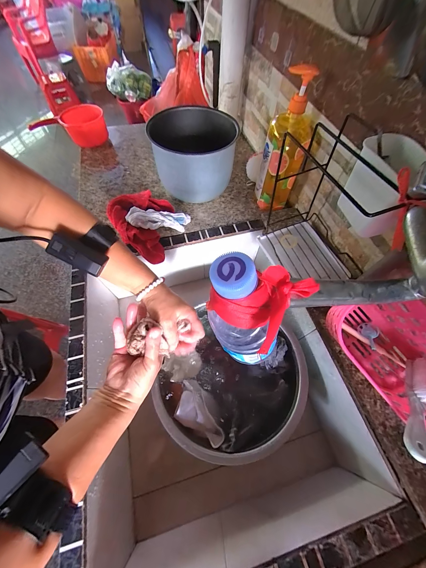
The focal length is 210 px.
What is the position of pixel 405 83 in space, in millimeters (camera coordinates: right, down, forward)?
(277, -288, 308)

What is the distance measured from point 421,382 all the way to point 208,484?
47.0 centimetres

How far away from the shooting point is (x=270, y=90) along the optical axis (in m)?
0.610

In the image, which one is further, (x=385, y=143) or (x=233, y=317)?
(x=385, y=143)

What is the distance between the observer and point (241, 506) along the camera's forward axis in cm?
45.0

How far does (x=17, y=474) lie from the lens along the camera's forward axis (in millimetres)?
199

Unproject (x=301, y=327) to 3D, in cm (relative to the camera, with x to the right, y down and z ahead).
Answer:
(21.8, 10.6, 52.7)

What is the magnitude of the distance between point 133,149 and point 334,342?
0.855 m

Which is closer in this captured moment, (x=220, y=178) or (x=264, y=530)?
(x=264, y=530)

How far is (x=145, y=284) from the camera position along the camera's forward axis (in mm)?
351

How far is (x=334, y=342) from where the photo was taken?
0.425 meters

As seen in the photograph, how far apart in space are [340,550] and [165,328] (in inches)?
15.84

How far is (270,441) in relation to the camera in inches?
16.20

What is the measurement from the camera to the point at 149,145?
2.498 ft

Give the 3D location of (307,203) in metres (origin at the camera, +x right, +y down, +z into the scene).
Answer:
(0.250, -0.212, 0.563)

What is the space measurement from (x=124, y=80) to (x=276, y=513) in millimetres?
1737

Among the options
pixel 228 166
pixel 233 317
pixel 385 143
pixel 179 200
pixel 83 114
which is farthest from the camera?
pixel 83 114

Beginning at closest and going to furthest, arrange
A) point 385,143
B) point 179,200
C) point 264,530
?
point 385,143
point 264,530
point 179,200

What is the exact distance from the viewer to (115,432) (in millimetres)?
274

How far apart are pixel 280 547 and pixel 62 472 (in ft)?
1.117

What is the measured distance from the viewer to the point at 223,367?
51.4cm

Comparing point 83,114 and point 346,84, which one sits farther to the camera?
point 83,114

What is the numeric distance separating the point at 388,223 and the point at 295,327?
1.070 ft
